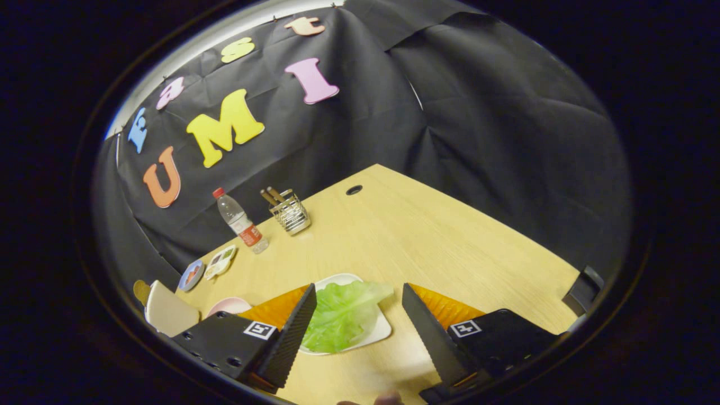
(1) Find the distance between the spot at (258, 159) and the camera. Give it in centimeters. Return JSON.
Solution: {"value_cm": 68.5}
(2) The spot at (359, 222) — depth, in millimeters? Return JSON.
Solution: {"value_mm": 391}
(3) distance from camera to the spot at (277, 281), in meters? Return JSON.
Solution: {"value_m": 0.304}
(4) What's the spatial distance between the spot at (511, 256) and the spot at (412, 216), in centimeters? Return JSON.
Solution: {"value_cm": 20.5}
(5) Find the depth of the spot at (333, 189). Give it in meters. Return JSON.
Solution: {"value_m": 0.656}
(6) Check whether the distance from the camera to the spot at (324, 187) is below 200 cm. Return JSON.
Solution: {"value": true}
